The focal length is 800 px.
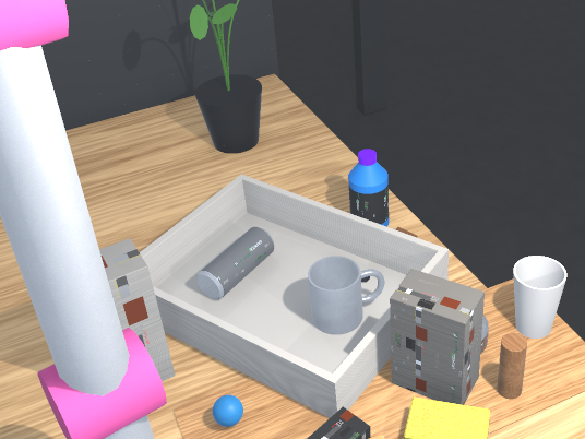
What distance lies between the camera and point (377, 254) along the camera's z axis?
1.264 m

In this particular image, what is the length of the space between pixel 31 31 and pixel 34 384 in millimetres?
695

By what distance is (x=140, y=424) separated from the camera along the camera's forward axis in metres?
0.875

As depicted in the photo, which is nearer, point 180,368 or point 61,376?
point 61,376

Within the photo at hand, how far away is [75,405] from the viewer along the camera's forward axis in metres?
0.804

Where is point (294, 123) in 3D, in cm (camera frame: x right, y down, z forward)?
(0.3, -19.9, 165.6)

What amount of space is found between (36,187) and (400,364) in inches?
22.37

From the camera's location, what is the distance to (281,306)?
121.7cm

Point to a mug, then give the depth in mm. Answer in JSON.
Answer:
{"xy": [338, 304], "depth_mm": 1123}

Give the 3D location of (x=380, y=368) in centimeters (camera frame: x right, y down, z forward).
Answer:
(12.1, 20.4, 110.1)

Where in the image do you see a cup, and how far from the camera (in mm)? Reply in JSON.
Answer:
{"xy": [534, 300], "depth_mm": 1070}

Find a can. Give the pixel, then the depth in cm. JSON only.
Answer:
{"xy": [235, 262], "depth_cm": 123.5}

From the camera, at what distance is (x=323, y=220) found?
129.8 cm

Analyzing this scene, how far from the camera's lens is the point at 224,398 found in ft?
3.410

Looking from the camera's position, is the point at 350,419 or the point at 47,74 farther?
the point at 350,419

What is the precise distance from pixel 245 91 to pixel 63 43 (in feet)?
1.275

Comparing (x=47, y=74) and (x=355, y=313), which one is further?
(x=355, y=313)

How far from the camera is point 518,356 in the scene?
99.4 cm

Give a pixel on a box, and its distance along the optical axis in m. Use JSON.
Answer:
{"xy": [436, 336], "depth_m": 0.982}

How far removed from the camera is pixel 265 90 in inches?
70.31

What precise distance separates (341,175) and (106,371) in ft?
2.553
